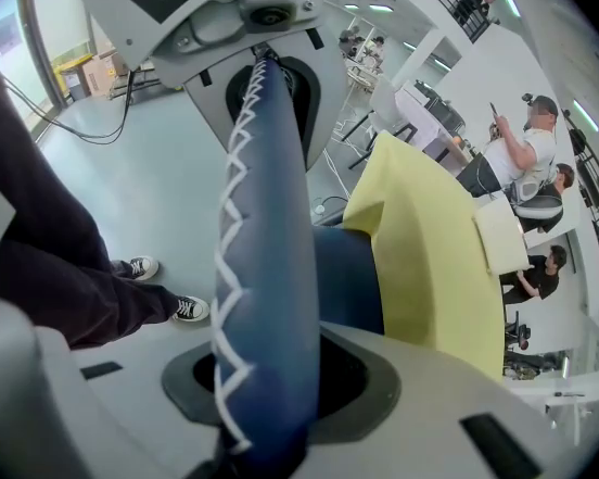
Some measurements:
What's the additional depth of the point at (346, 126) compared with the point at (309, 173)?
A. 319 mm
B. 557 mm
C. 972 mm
B
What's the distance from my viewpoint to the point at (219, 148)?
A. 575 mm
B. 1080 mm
B
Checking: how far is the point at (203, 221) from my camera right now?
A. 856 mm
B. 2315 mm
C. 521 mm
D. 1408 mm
A
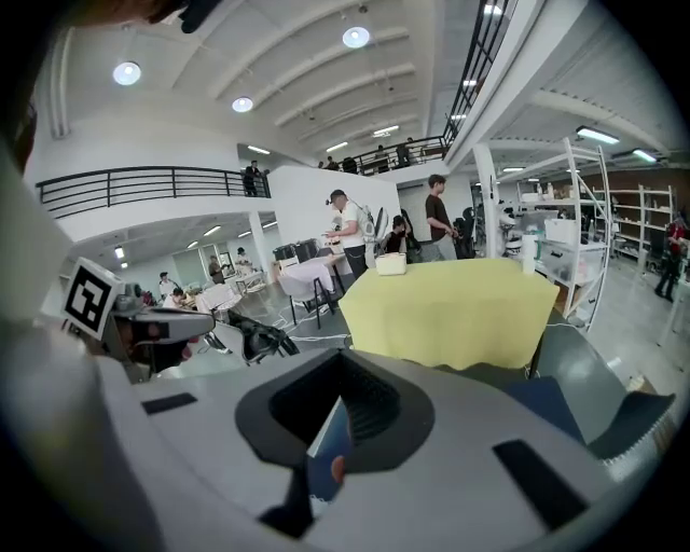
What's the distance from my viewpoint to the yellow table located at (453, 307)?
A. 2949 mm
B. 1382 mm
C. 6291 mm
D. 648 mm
D
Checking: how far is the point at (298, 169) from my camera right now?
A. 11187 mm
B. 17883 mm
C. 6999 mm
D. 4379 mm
D
